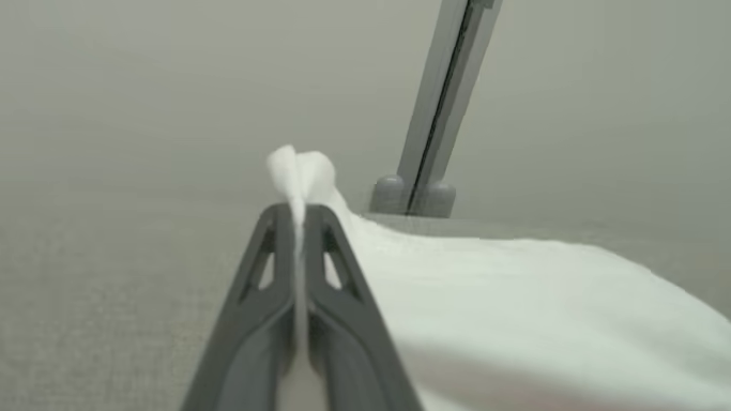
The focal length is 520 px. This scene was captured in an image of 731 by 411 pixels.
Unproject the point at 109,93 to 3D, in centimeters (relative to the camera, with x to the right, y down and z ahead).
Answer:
(-30.1, -13.3, 58.8)

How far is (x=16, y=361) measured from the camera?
205mm

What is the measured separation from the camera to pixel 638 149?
0.750 m

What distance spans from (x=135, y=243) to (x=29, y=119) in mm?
417

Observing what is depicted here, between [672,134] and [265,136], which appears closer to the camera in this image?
[265,136]

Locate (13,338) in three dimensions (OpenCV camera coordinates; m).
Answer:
(-0.153, 0.059, 0.214)

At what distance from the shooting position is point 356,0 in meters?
0.586

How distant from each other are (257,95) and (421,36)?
208 mm

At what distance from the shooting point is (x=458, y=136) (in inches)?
27.60

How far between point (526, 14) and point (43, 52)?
0.561 meters

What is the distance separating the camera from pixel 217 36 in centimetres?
57.8

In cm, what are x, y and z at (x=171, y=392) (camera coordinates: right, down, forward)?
(-7.8, 7.6, 20.9)

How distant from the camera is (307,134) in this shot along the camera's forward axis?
66.0 cm

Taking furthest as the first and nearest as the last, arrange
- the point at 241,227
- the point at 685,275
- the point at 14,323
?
the point at 685,275 > the point at 241,227 > the point at 14,323

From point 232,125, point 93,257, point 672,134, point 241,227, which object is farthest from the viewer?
point 672,134

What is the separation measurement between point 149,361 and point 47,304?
63mm

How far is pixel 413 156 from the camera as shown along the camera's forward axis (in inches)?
27.97

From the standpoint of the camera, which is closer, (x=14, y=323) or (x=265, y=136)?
(x=14, y=323)

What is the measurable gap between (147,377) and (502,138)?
0.590 m

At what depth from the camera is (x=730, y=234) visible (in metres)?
0.855

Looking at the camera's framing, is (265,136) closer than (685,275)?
No

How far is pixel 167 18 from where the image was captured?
557 millimetres

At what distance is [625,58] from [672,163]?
19.0cm
